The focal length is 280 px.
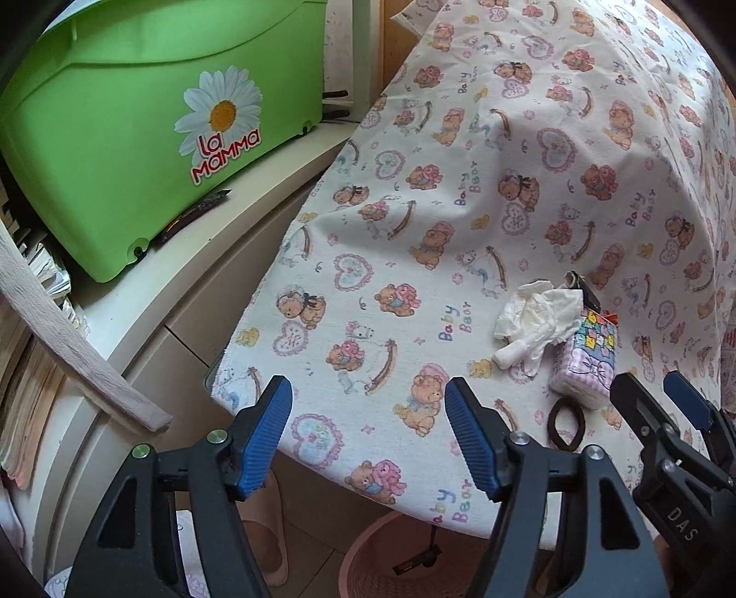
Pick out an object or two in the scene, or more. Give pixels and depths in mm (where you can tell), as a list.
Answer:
- pink basket [414,557]
- table [575,152]: 145 mm

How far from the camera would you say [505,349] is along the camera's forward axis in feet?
0.576

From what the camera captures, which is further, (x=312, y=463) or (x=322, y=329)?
(x=322, y=329)

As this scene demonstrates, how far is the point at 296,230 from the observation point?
24.1cm

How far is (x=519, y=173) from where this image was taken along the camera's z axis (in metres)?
0.183

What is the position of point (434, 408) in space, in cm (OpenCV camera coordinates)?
(4.2, 6.3, 16.4)

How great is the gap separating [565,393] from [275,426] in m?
0.186

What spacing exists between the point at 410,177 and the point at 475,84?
0.121 meters

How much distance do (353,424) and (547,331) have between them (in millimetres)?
145

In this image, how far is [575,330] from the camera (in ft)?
0.529

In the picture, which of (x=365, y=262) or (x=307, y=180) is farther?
(x=307, y=180)

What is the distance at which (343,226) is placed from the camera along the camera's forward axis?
227mm

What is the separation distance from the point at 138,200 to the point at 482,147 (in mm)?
295

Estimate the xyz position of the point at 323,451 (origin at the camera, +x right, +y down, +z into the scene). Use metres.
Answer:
(-0.025, 0.084, 0.147)

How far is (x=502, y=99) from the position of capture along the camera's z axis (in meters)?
0.169

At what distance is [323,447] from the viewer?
0.149m

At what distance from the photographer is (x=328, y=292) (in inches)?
8.37

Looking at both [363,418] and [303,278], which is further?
[303,278]
